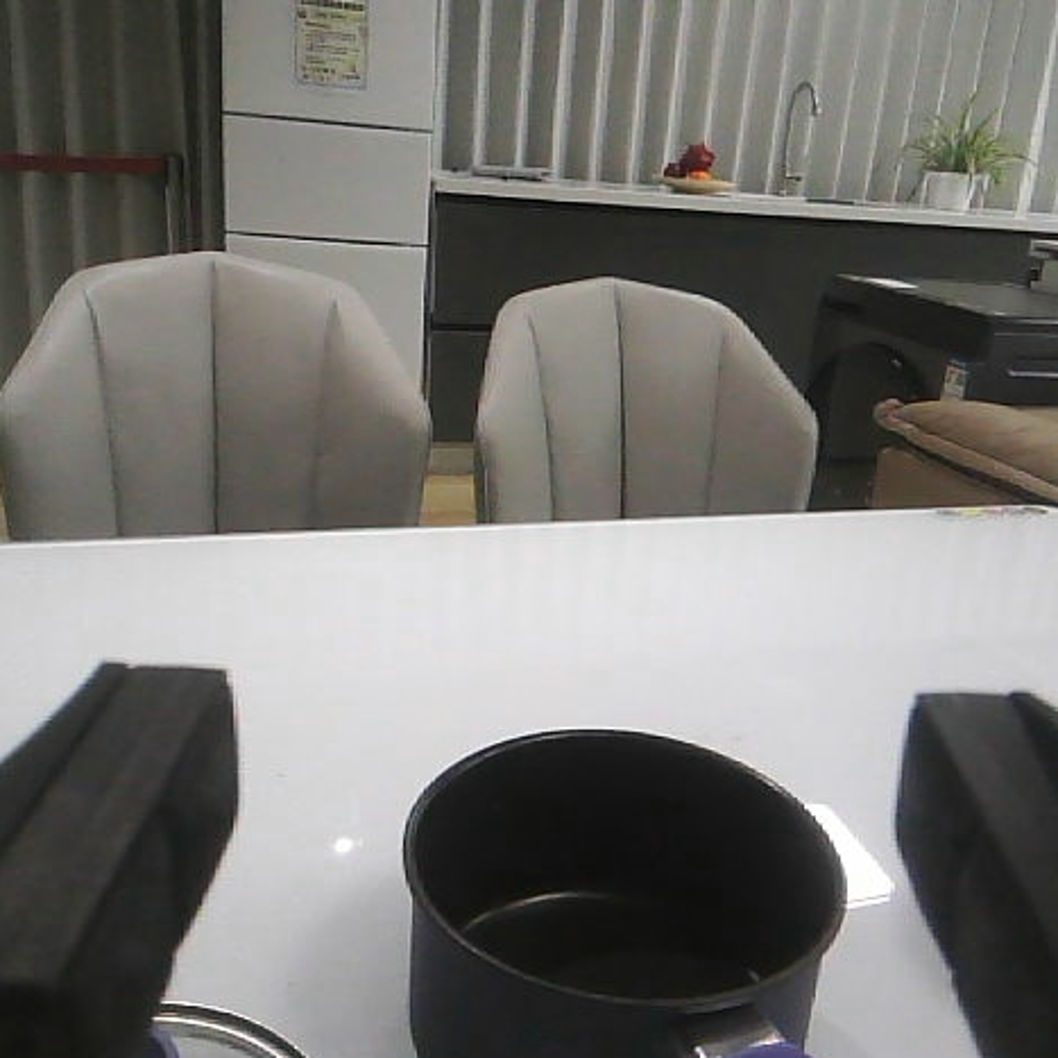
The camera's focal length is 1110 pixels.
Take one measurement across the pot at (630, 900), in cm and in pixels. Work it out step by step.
Actual span ≈ 15.3 cm
Opposite edges: (413, 908), (841, 908)
Span in the image = 841 − 413 = 428 px
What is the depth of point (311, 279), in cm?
141.6
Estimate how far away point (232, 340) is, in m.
1.39
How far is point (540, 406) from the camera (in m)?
1.44
